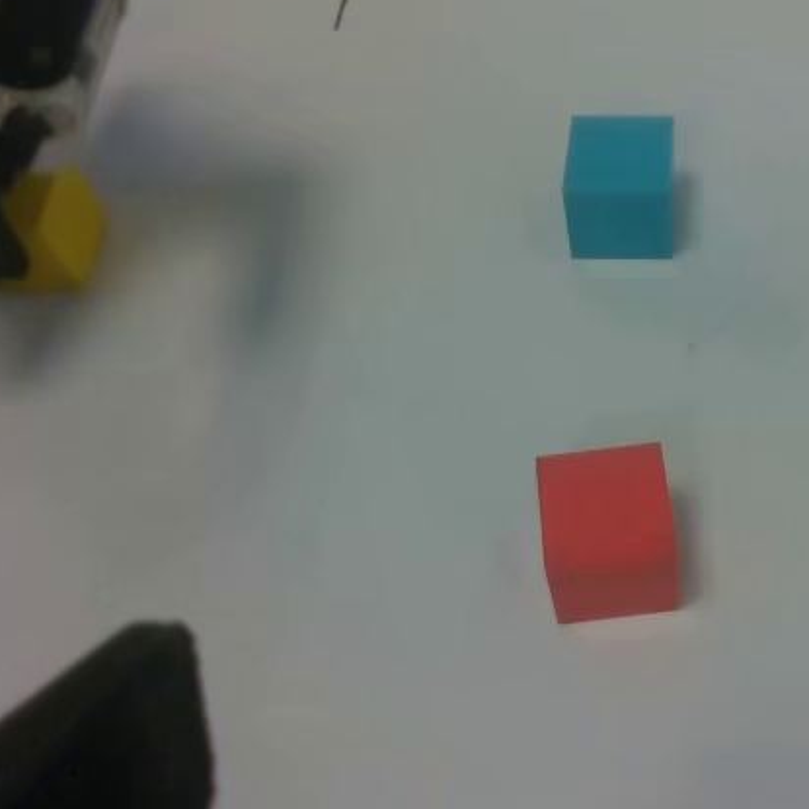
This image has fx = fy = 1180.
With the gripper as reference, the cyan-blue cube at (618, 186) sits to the right.
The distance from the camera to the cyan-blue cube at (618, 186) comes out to 443 mm.
